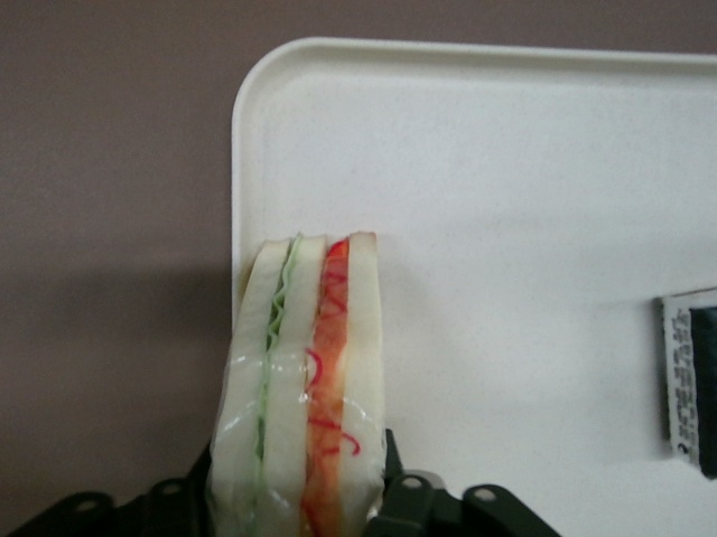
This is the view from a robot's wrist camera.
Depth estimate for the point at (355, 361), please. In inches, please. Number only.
5.0
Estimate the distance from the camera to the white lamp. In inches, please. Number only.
Not visible
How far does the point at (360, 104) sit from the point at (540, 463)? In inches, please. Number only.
7.1
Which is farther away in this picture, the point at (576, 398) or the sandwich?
point at (576, 398)
